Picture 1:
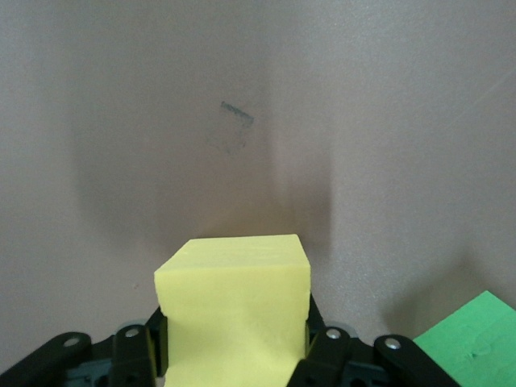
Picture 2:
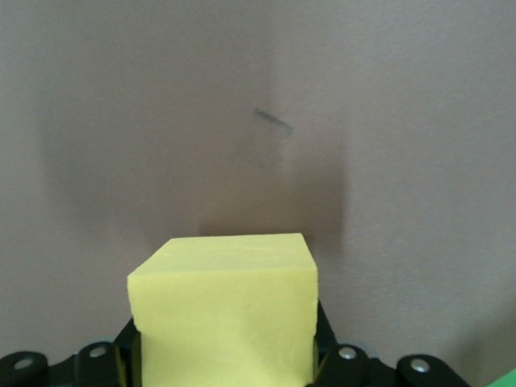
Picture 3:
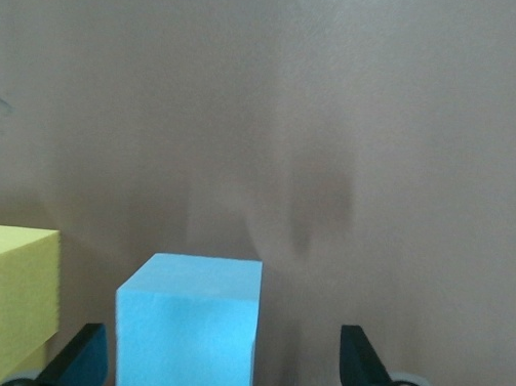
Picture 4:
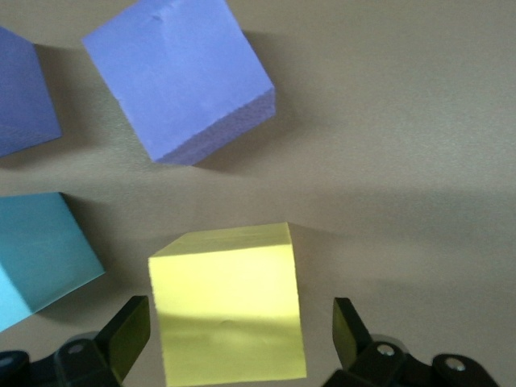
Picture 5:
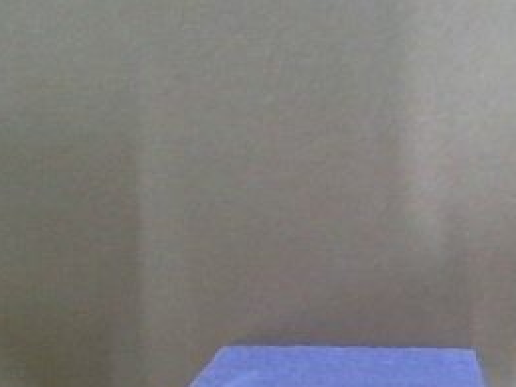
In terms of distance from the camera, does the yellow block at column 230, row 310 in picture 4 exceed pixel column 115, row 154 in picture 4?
No

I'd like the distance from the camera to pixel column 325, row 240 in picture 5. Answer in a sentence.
That's 18.1 centimetres.

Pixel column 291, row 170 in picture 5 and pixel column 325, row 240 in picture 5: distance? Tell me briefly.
Around 1.8 centimetres.

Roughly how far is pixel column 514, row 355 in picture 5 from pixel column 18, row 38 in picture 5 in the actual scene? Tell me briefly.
Roughly 13.7 centimetres in a straight line.

